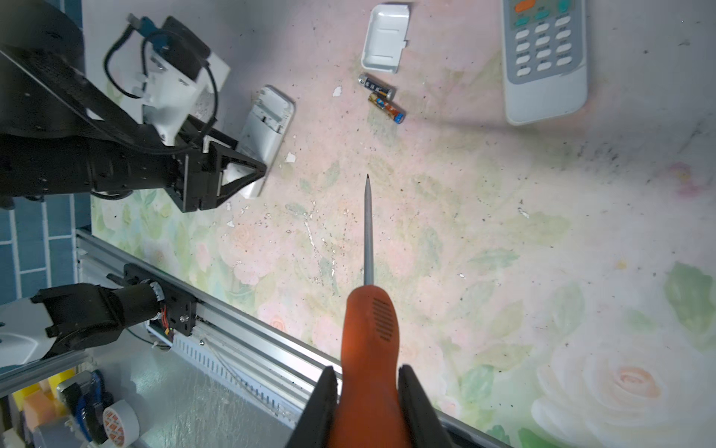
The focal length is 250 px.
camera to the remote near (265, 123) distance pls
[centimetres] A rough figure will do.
33 cm
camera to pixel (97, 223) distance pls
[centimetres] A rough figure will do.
54 cm
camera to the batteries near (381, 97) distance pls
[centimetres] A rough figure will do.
26 cm
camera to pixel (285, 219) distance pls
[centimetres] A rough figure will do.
34 cm
